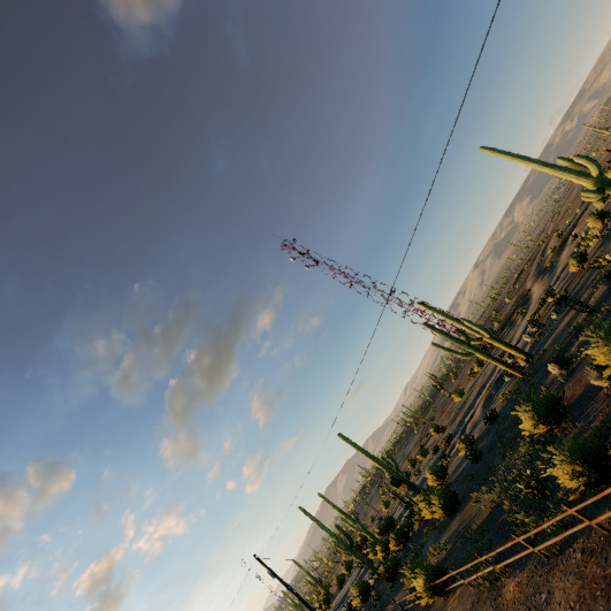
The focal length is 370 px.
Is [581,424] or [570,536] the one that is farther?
[581,424]

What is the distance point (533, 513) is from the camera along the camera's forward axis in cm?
1340

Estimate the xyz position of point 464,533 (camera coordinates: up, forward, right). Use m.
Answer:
(-11.71, 18.65, 8.04)

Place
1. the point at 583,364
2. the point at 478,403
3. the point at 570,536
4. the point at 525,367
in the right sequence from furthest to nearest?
1. the point at 478,403
2. the point at 525,367
3. the point at 583,364
4. the point at 570,536

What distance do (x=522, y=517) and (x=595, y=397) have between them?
5.68 meters

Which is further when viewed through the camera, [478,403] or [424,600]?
[478,403]

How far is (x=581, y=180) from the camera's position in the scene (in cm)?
2257

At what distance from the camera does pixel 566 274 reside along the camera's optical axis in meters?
43.5

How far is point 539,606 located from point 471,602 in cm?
506

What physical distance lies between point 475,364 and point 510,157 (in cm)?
5249

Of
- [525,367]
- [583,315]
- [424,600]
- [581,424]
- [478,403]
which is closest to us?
[581,424]

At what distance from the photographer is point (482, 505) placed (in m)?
19.1

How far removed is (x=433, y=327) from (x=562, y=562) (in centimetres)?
2173

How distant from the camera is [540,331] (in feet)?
115

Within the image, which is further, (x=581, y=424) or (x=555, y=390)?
(x=555, y=390)

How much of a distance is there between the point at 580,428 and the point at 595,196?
14.3 m

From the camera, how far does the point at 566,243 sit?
71.7 metres

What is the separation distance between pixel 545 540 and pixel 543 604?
72.1 inches

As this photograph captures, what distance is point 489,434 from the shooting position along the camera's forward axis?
27.9m

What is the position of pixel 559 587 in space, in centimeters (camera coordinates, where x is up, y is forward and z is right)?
(-722, 937, 643)

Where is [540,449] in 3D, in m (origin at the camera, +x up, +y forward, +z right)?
(-6.70, 17.24, 10.70)

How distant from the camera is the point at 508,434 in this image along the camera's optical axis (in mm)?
23545

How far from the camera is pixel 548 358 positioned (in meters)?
26.5
